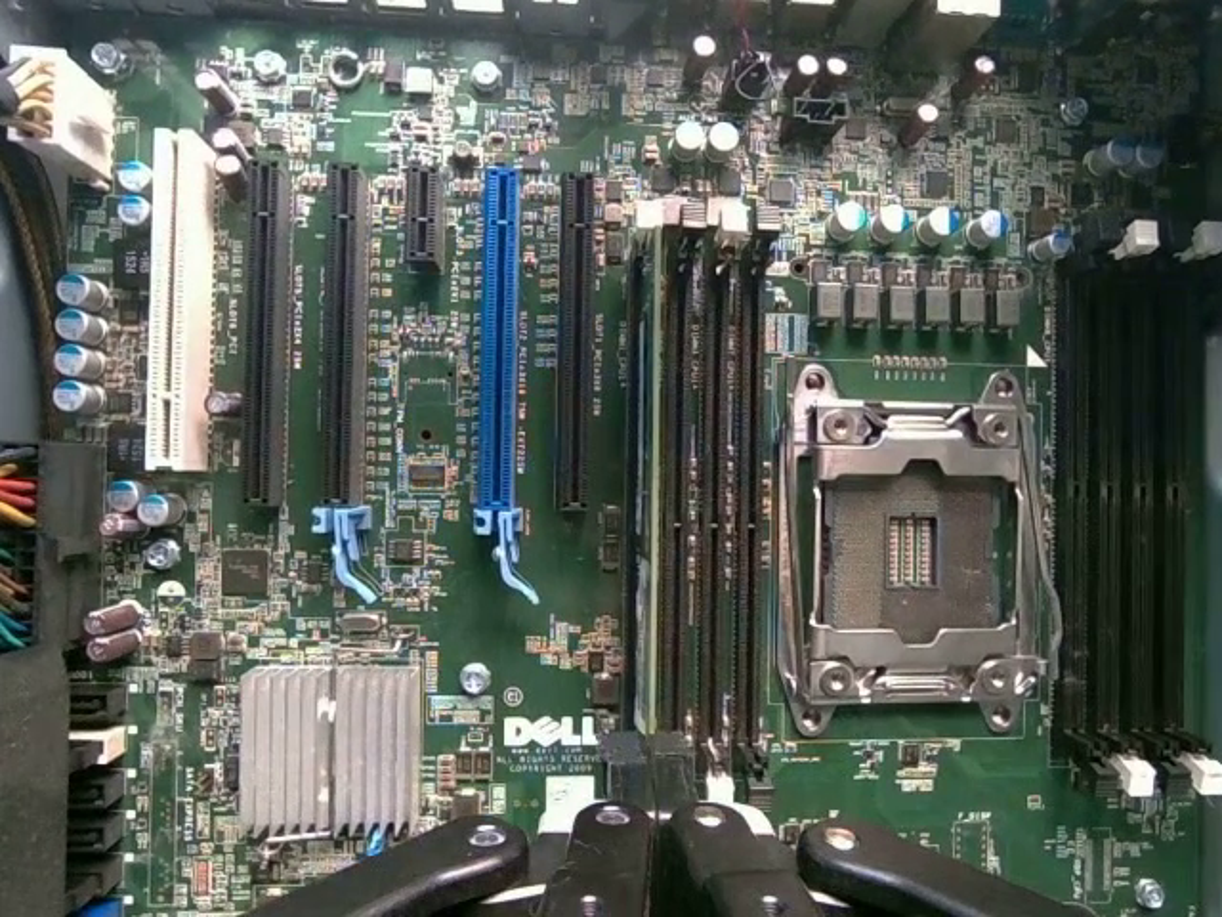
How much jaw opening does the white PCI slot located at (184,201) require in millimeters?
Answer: 16
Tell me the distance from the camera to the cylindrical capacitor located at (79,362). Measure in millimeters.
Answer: 191
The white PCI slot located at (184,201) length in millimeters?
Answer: 86
